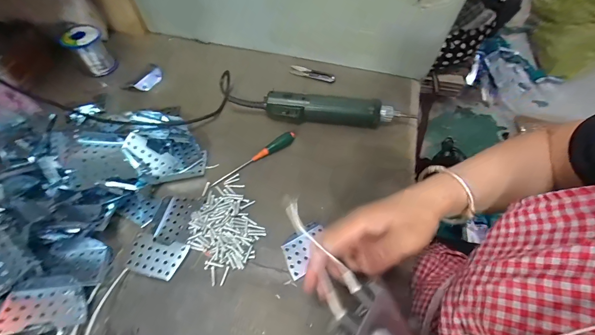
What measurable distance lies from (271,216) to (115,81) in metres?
0.402

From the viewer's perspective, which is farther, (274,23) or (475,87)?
(475,87)

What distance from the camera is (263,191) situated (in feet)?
1.302

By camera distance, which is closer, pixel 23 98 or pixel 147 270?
pixel 147 270

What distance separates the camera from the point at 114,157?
369mm

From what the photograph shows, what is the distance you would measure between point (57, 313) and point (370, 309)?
319 mm

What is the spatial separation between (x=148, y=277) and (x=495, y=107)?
1.971m

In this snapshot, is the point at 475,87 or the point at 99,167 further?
the point at 475,87

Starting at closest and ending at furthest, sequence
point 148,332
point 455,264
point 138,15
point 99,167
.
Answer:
point 148,332, point 99,167, point 455,264, point 138,15

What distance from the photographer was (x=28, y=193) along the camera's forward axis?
0.337m

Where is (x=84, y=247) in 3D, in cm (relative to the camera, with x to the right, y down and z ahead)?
(-25.4, 9.6, 32.9)

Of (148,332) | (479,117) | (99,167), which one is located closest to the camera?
(148,332)

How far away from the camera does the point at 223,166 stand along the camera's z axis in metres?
0.420

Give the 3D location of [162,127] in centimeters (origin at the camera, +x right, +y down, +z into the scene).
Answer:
(-20.5, -6.1, 42.1)

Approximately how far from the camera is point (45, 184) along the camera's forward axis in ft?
1.144

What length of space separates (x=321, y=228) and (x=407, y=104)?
33.4cm

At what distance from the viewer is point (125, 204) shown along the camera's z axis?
1.234 feet

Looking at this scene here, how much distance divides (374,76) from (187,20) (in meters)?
0.420

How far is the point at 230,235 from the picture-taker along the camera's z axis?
351 millimetres

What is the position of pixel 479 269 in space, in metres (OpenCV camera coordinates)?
(0.169, 0.095, 0.256)

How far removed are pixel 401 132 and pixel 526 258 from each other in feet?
0.916

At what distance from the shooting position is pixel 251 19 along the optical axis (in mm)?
601

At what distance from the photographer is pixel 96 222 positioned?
338mm
